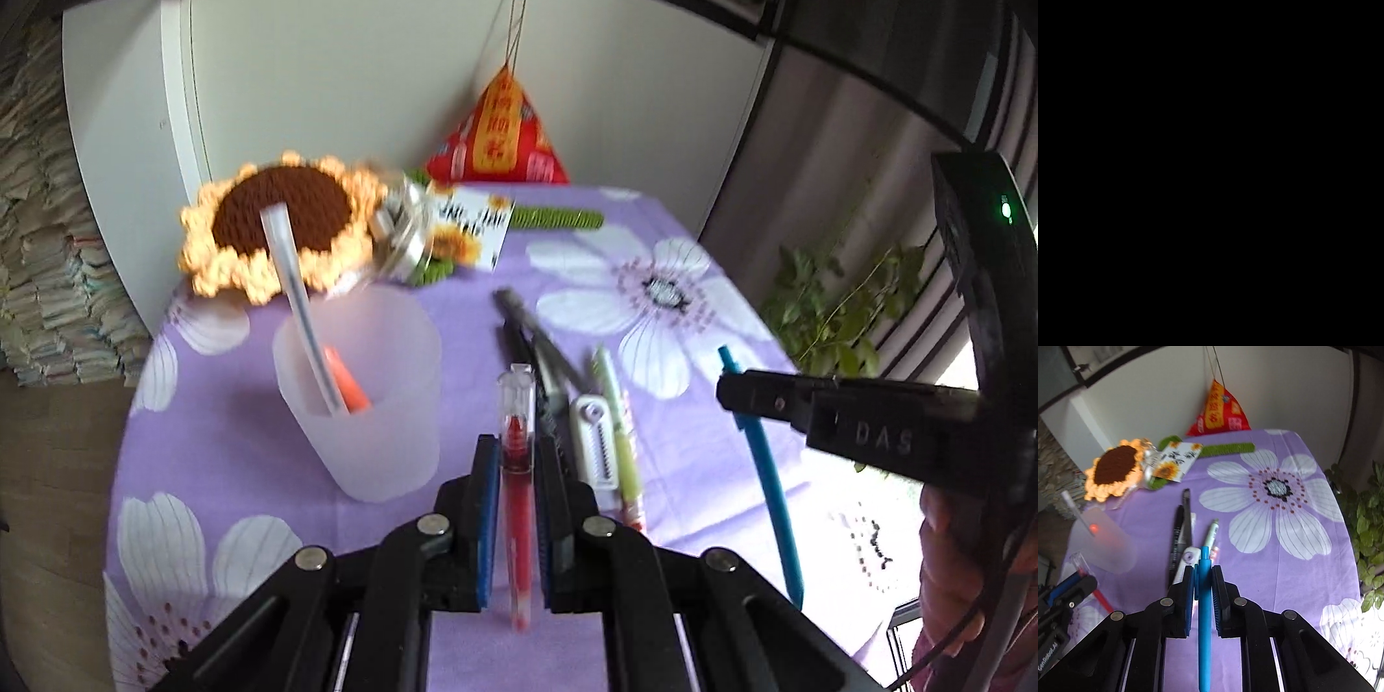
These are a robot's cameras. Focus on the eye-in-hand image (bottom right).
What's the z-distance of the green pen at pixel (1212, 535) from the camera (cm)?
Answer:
22.7 cm.
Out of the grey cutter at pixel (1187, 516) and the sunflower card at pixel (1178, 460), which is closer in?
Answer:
The grey cutter.
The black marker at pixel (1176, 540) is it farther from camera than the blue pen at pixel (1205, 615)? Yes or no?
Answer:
Yes.
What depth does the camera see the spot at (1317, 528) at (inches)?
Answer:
8.2 in.
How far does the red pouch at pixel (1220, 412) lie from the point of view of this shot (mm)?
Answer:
397 mm.
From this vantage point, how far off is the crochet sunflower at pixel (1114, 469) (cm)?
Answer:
30.7 cm.
